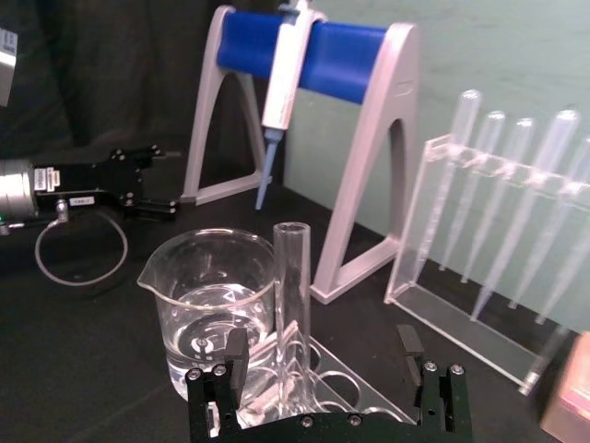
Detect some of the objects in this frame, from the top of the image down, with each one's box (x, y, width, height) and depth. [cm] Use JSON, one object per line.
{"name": "white pipette", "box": [255, 0, 70, 210], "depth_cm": 36.1}
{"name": "blue pipette stand", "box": [182, 6, 238, 298], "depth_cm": 32.3}
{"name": "clear plastic pipette", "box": [412, 90, 69, 191], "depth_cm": 29.8}
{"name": "clear acrylic rack", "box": [384, 102, 206, 291], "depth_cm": 30.3}
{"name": "clear plastic pipette", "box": [471, 110, 108, 211], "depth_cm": 25.3}
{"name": "clear plastic pipette", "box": [439, 111, 66, 159], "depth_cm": 29.8}
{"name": "clear plastic pipette", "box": [461, 118, 73, 164], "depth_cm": 28.0}
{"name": "clear plastic pipette", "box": [509, 138, 81, 170], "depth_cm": 26.5}
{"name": "glass beaker", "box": [137, 229, 137, 170], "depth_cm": 32.4}

